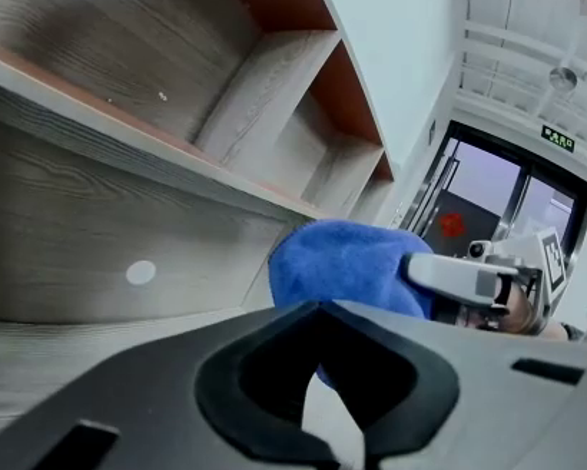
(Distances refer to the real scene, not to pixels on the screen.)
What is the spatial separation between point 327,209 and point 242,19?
0.399 meters

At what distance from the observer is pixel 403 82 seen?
2.037 ft

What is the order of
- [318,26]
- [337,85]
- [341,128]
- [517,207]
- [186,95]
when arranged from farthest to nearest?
[517,207] → [341,128] → [337,85] → [186,95] → [318,26]

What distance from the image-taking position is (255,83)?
229 mm

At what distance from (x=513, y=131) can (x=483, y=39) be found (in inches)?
45.06

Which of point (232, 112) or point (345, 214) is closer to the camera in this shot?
point (232, 112)

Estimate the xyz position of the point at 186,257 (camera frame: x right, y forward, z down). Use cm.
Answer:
(-19.6, 38.7, 4.4)

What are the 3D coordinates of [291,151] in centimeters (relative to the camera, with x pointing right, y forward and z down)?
(-0.7, 42.9, -17.4)

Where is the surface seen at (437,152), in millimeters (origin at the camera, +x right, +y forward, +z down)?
(1606, 1981, -891)

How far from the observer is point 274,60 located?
220mm

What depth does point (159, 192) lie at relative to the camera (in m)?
0.285

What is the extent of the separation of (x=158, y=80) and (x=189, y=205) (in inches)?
7.40

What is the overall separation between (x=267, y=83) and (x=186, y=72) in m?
0.108

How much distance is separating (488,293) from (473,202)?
280.4 centimetres

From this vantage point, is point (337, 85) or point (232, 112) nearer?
point (232, 112)

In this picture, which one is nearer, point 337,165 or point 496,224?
point 337,165

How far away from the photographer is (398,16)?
1.303ft

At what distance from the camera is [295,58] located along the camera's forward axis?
202 mm

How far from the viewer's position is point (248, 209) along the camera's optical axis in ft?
1.414

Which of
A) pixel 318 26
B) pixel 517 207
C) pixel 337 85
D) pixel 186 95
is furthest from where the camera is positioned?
pixel 517 207

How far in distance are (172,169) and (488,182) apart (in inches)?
119.53

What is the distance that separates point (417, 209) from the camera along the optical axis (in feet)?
7.008

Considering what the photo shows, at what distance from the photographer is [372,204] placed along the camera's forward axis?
687 mm
